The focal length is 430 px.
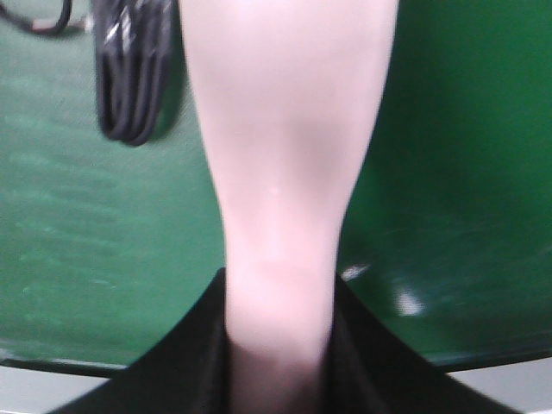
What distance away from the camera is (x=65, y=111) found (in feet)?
0.69

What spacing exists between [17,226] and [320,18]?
0.694 feet

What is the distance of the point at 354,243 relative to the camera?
0.753ft

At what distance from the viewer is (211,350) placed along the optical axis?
78mm

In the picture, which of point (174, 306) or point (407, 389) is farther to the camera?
point (174, 306)

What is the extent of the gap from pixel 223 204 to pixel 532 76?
0.18 metres

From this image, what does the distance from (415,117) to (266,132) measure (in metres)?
0.14

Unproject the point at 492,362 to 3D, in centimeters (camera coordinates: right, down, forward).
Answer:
(11.7, 9.2, 23.5)

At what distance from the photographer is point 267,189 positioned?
0.294 feet

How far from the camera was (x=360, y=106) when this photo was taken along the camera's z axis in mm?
96

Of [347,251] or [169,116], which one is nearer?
[169,116]

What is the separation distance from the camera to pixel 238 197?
92mm

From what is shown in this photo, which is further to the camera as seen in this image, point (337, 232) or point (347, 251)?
point (347, 251)

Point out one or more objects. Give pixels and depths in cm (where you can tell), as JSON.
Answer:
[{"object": "cable", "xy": [130, 78]}, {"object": "broom", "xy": [285, 129], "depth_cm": 8.8}]

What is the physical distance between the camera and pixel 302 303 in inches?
3.61

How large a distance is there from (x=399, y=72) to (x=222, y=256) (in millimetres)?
131

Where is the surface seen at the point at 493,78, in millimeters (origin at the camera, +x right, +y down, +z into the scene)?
(101, -54, 202)

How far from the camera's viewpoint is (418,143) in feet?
0.70
